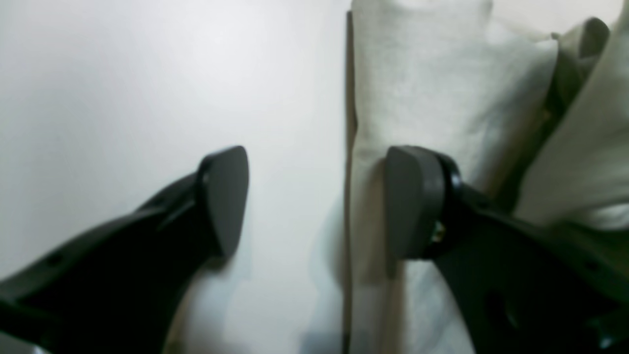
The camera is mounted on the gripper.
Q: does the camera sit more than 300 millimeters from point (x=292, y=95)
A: No.
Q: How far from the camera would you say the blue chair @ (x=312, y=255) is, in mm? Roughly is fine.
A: Blue chair not found.
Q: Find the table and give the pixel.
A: (x=123, y=88)
